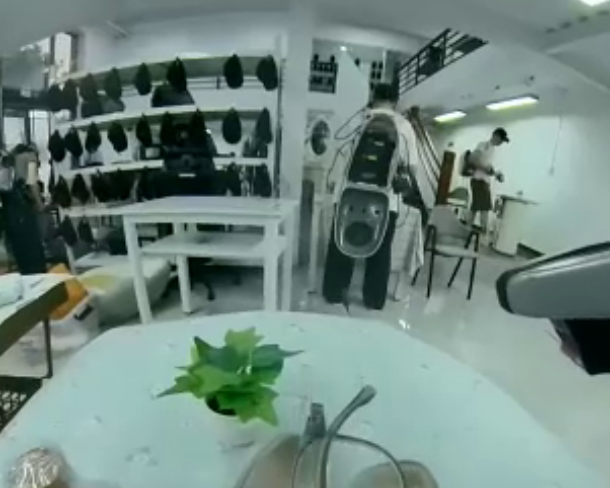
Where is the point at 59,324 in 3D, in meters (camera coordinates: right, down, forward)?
(-1.264, 0.326, 1.308)

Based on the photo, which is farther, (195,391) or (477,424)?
(477,424)

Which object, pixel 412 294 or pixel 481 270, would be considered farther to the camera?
pixel 481 270

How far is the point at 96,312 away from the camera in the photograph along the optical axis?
5.215 ft

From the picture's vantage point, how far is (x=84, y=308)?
4.845ft

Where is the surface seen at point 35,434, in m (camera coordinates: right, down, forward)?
(-0.273, 0.162, 0.204)

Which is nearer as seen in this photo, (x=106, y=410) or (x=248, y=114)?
(x=106, y=410)

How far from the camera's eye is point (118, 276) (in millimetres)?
1917

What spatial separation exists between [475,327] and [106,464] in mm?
2403

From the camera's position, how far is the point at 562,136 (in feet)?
11.787

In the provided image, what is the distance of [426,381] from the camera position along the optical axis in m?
0.330

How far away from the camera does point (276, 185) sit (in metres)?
2.654

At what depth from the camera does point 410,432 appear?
9.67 inches

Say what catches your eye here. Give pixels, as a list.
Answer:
- glasses (317, 432)

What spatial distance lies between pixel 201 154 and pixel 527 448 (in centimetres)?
209.1

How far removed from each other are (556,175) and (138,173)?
15.993 ft

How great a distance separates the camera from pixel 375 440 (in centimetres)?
23.5

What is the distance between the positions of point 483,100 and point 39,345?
20.535 ft
